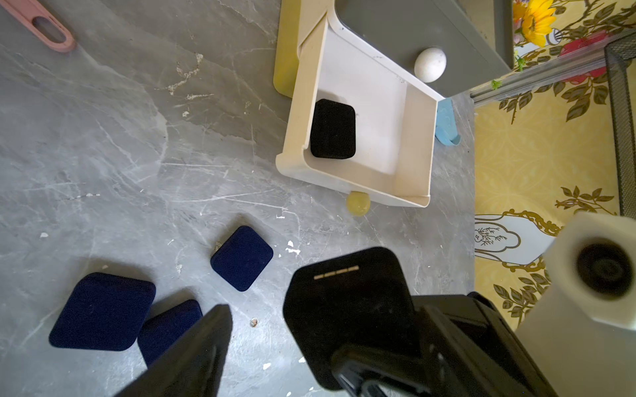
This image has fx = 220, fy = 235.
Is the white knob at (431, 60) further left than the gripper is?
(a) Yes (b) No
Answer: b
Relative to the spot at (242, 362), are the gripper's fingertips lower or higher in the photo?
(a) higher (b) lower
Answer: a
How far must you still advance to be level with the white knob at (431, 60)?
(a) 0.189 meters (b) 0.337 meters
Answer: a
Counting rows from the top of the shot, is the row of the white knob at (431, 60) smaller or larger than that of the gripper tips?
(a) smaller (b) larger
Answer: a
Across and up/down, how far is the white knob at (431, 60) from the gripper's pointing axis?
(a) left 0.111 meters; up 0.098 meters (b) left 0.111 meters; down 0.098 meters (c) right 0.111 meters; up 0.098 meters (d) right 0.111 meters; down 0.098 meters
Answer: c
